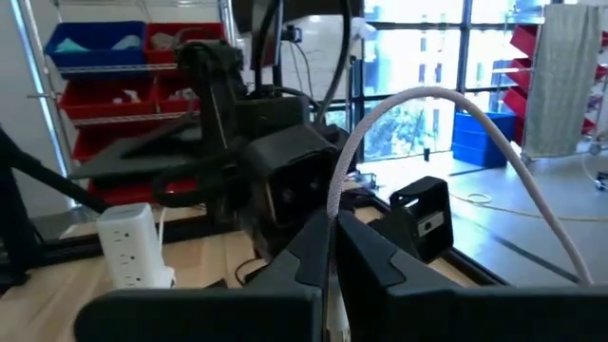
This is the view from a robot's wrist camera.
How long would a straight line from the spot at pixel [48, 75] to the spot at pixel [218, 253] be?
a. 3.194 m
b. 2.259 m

b

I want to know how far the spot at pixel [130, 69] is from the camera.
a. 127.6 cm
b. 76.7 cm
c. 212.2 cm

c

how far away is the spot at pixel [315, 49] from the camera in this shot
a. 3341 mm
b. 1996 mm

a

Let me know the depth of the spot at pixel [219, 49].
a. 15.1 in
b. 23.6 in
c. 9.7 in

a

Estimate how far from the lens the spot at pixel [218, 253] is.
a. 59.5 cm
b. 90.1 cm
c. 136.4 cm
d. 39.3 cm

a

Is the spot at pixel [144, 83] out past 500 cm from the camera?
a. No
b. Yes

a

